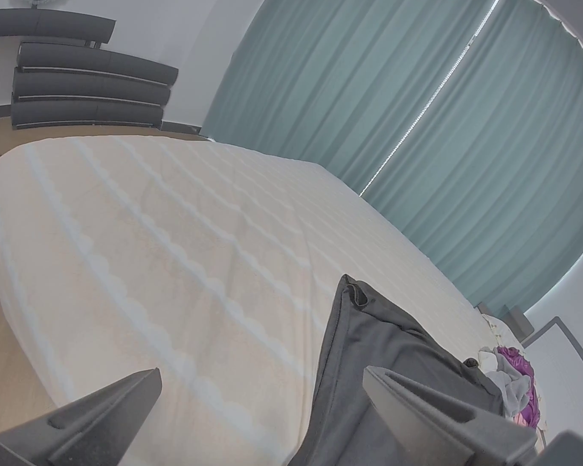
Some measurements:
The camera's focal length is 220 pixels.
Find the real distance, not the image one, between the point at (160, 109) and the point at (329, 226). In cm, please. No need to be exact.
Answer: It comes to 192 cm.
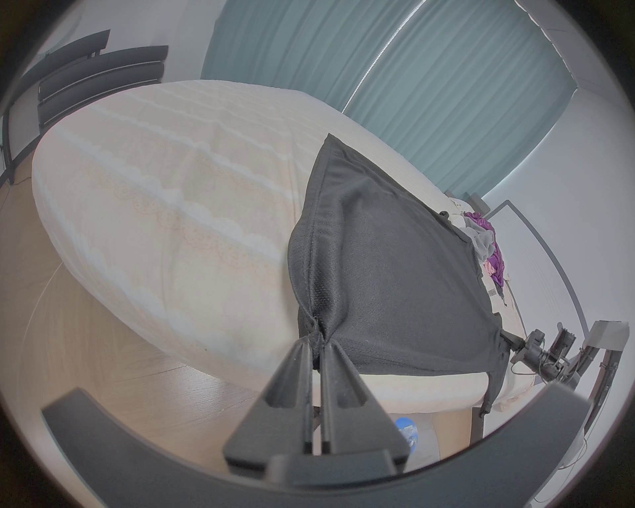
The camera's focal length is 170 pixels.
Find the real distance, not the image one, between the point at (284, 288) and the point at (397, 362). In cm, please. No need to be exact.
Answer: It comes to 11 cm.
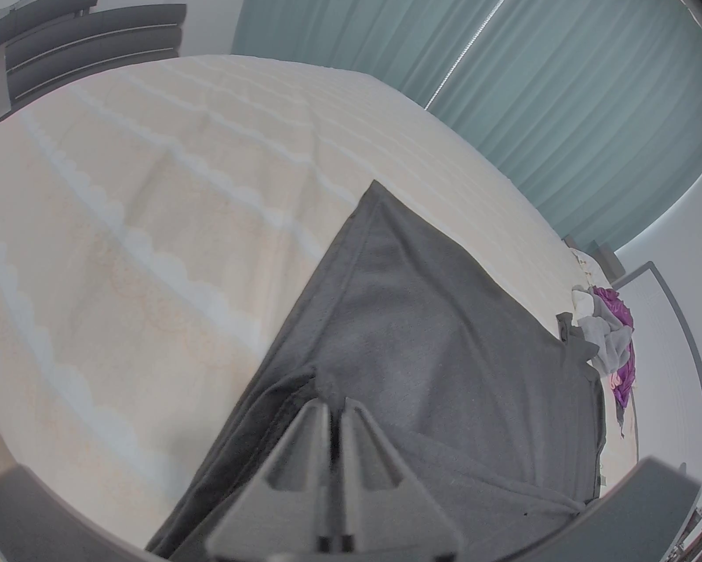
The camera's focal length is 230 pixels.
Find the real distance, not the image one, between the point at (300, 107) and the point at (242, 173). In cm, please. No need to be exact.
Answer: It comes to 21 cm.
